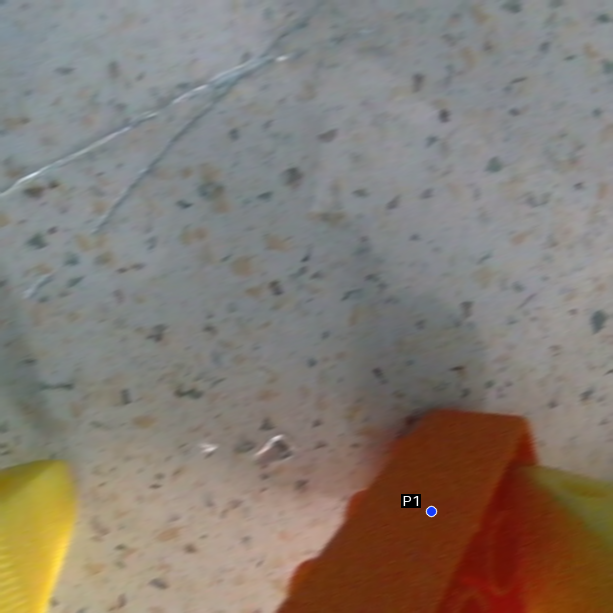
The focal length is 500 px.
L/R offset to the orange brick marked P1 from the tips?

right by 2.3cm

